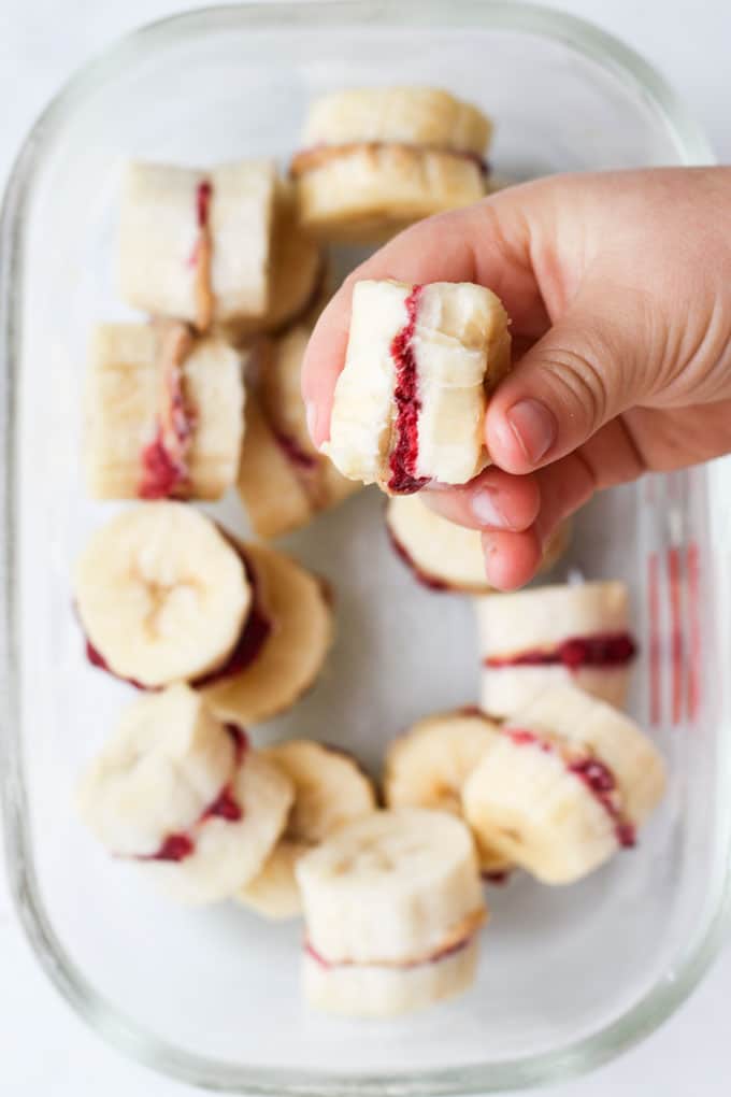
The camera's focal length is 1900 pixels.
- Does the frozen banana treat at (201, 612) have a width larger than 3 inches? (Y/N)
- N
- Do you think the frozen banana treat at (201, 612) or the banana slice at (416, 384) is bigger in real life?
- the frozen banana treat
